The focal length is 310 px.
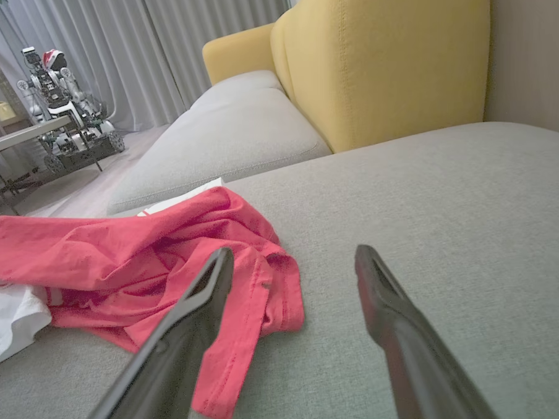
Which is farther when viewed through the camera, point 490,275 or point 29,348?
point 29,348

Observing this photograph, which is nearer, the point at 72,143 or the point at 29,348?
the point at 29,348

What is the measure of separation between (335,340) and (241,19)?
3852mm

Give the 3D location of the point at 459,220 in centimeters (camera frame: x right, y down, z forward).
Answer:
(16.5, 1.1, 27.5)

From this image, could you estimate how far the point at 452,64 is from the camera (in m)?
0.571

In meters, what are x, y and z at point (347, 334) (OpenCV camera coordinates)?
(0.048, 0.088, 0.210)

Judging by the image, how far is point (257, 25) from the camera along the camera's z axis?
3.418m

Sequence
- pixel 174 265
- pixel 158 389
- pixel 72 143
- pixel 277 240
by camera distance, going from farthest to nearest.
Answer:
pixel 72 143 > pixel 277 240 > pixel 174 265 > pixel 158 389

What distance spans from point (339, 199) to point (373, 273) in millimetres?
267

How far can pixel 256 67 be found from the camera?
272.8cm

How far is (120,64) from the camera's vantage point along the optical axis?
352.1cm

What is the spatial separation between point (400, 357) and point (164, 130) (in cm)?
382.0

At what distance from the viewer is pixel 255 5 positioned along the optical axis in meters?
3.341

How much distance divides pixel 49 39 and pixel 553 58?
4.417 meters

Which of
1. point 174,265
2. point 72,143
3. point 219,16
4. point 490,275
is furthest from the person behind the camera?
point 219,16

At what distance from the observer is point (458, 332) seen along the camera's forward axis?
191 mm

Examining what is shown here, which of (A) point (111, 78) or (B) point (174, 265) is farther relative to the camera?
(A) point (111, 78)

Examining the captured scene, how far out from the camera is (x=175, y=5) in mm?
3318

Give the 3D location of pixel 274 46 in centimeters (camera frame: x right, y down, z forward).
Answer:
(-3.6, -113.5, 220.6)

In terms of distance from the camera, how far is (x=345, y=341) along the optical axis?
0.205 meters

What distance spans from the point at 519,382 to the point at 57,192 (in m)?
2.774

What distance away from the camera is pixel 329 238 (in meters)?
0.295

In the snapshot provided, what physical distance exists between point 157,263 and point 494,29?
698mm
